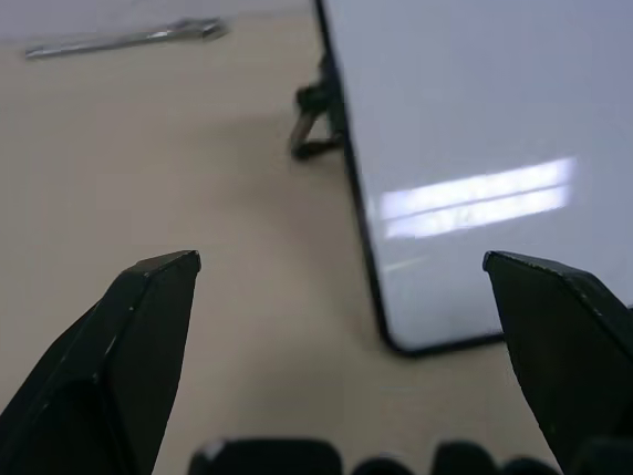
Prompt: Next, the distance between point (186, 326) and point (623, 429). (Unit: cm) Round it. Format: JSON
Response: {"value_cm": 8}

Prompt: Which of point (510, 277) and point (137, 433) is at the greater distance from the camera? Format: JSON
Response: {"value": "point (510, 277)"}

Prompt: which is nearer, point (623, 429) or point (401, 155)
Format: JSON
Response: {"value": "point (623, 429)"}

